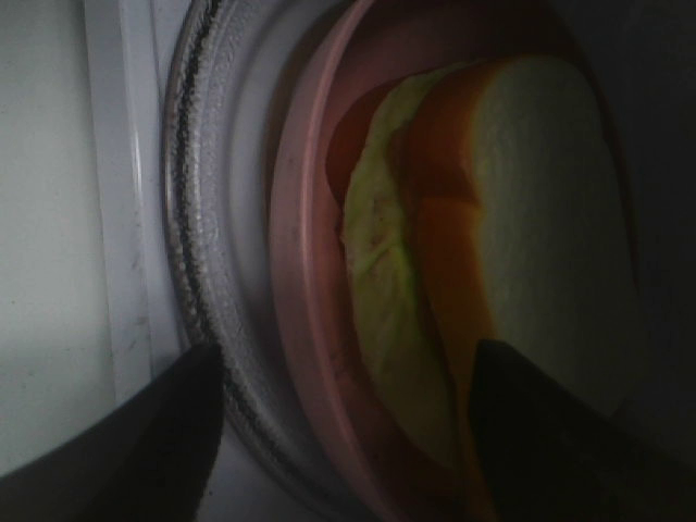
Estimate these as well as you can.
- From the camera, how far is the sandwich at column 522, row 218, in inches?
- About 6.4 inches.
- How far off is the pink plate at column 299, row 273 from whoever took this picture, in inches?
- About 5.1 inches.
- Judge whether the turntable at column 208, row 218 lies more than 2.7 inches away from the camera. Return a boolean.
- True
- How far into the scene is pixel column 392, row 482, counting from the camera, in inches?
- About 5.8 inches.
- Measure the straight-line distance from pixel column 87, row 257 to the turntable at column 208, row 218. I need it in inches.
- About 2.1 inches.
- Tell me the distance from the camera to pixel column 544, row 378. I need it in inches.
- About 3.9 inches.
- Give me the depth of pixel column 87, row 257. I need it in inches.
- About 6.9 inches.
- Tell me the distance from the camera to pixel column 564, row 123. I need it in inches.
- About 7.2 inches.
